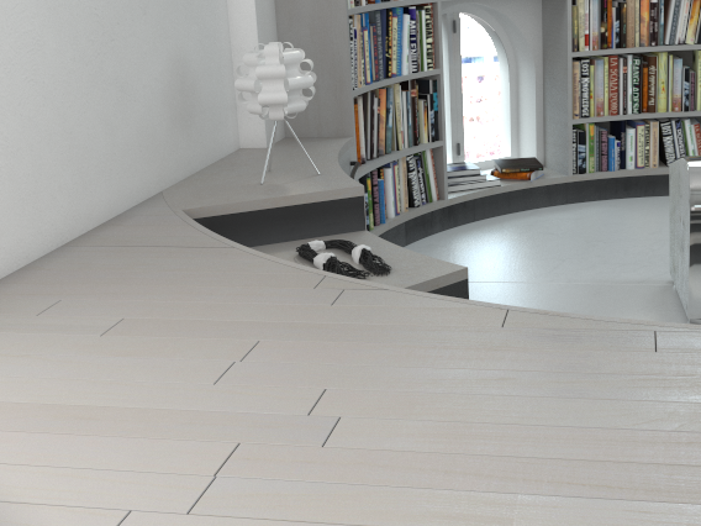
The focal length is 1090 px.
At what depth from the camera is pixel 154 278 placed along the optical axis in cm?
308

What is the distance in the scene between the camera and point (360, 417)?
6.85 feet

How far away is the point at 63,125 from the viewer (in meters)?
3.51

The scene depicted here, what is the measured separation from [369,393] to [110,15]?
2.14m

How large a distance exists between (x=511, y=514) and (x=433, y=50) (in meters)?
4.44

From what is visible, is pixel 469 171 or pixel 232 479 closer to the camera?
pixel 232 479

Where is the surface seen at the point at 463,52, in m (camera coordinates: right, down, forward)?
(2.73, -5.08, 26.27)

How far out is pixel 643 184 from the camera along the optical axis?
659 cm

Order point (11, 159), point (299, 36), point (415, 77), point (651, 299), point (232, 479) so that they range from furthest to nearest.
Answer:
point (415, 77), point (299, 36), point (651, 299), point (11, 159), point (232, 479)

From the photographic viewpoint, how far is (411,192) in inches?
233

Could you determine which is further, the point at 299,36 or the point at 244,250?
the point at 299,36

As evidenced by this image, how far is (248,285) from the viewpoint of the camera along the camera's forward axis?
9.72 feet

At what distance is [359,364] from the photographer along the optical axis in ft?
7.72

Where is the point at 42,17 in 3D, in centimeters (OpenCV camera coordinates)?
(-94, -75, 338)

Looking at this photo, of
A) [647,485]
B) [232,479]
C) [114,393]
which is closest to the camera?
[647,485]

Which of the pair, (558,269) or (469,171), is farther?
(469,171)

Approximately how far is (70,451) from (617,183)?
5.09 meters

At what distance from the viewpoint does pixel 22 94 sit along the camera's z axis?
3275 mm

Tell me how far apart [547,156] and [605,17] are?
919 mm

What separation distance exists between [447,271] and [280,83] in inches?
42.5

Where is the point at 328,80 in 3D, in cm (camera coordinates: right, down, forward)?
(-10, -86, 514)

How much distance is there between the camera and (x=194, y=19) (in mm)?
4514

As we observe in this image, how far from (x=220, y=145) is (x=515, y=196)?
7.28 ft
